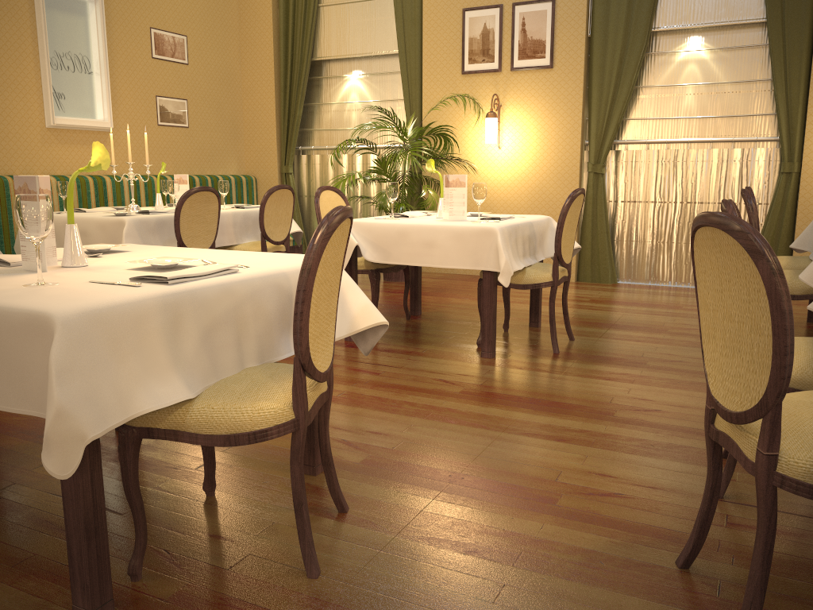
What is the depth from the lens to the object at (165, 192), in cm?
596.5
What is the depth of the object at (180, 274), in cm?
194.4
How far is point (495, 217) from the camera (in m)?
4.394
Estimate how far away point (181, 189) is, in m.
5.583
